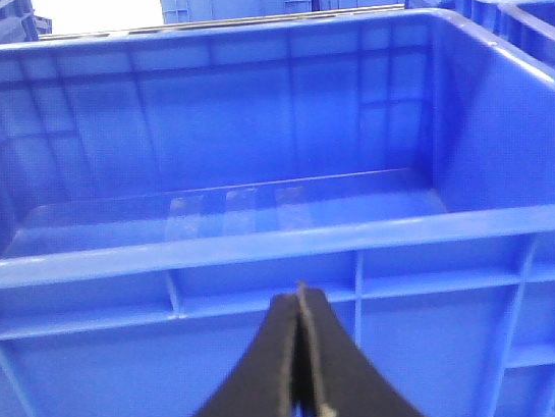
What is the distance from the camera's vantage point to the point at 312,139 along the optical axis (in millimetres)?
492

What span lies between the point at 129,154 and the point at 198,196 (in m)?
0.076

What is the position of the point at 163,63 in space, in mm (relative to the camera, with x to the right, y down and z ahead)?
(-100, -127, 440)

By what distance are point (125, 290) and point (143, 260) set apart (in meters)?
0.016

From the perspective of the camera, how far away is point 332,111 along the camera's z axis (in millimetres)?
477

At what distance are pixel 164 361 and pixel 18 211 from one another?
0.345 meters

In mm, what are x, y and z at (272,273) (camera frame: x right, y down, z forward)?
(-2, 24, 184)

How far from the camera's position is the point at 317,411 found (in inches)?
2.82

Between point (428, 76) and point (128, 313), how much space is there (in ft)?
1.218

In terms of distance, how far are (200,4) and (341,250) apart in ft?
4.481

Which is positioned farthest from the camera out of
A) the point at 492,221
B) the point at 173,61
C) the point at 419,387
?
the point at 173,61

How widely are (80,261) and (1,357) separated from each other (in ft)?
0.173

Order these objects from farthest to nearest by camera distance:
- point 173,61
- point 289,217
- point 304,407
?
point 289,217
point 173,61
point 304,407

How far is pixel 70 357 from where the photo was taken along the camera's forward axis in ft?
0.660

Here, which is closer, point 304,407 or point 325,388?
point 325,388

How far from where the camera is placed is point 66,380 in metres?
0.209

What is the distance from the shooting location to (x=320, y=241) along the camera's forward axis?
0.581ft

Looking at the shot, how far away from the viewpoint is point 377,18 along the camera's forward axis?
0.432m

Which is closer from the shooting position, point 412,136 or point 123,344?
point 123,344

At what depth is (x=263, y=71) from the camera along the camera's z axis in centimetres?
45.0

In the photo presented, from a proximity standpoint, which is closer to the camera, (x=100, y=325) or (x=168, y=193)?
(x=100, y=325)

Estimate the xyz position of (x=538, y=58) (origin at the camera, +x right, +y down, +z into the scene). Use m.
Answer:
(0.196, -0.112, 0.372)

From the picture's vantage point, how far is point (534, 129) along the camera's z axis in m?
0.300
